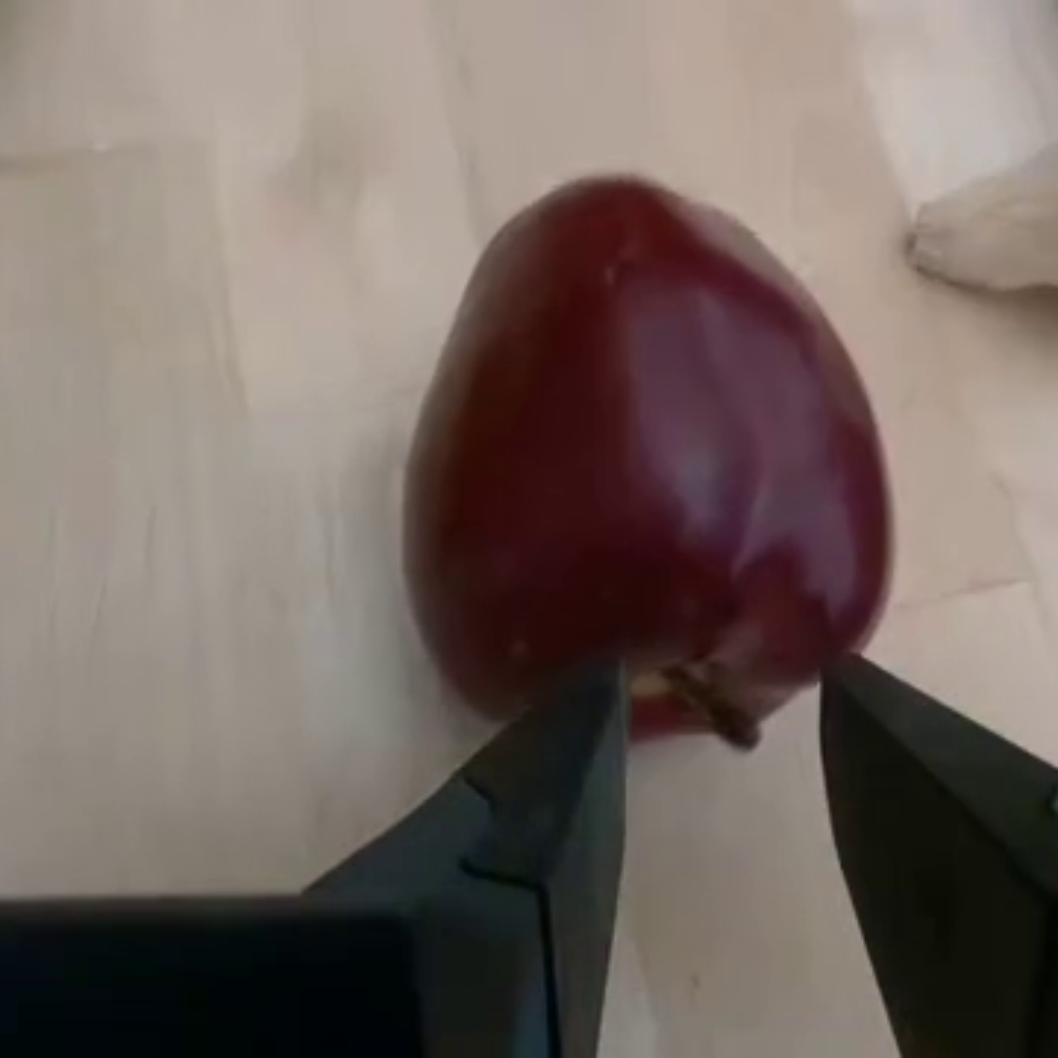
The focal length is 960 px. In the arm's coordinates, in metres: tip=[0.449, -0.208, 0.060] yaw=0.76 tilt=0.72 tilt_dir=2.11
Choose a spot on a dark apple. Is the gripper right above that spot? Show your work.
Dark apple: pixel (650, 486)
Where the gripper would land: (686, 721)
Offset right in the image: about -0.010 m
Offset up in the image: about 0.023 m
Image right, in the arm's axes = (cos(yaw), sin(yaw)) = (cos(0.76), sin(0.76)) = (0.725, 0.689)
Image up, in the arm's axes = (-sin(yaw), cos(yaw)) = (-0.689, 0.725)
Move = offset right * image right + offset up * image up = -0.010 * (0.725, 0.689) + 0.023 * (-0.689, 0.725) = (-0.023, 0.010) m
Target = tip + move = (0.449, -0.208) + (-0.023, 0.010) = (0.426, -0.198) m
Distance to move = sqrt((-0.023)^2 + 0.010^2) = 0.025 m
Lined up (within 0.02 m)? 0.025 >= 0.02, so no
